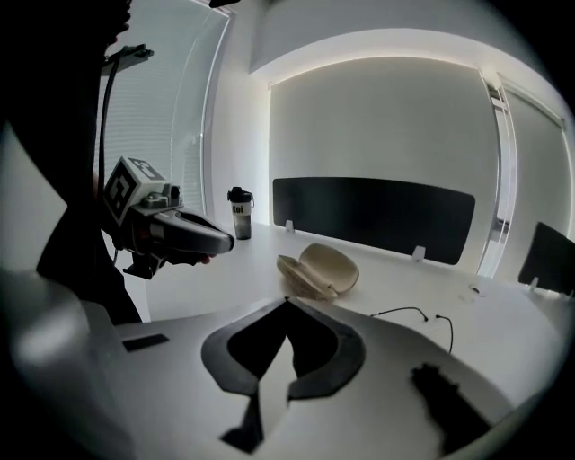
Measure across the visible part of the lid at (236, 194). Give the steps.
True size: about 9.5 cm
Edge pixels: (227, 194), (252, 194)
Size in pixels = 252 - 227 = 25 px
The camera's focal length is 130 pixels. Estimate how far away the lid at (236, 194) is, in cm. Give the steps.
Distance from the camera = focal length * true size / size in pixels = 130 * 9.5 / 25 = 49.4 cm
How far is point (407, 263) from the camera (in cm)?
36.5
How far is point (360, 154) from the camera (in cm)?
54.7
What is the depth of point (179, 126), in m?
0.46
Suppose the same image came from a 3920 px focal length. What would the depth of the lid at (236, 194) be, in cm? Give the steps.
Distance from the camera = focal length * true size / size in pixels = 3920 * 9.5 / 25 = 1489.6 cm
